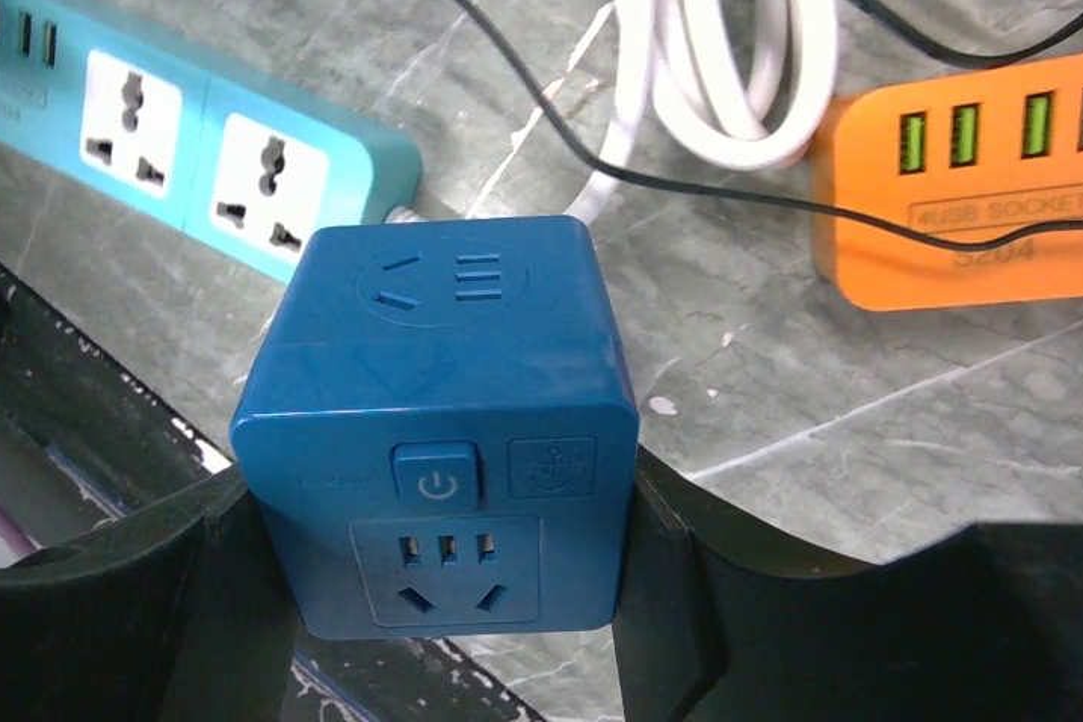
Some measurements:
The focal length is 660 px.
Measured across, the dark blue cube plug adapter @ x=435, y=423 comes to 5.9 centimetres.
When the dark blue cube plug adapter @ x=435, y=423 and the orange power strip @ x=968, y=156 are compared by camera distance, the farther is the orange power strip.
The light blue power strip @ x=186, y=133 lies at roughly 19.0 centimetres from the camera.
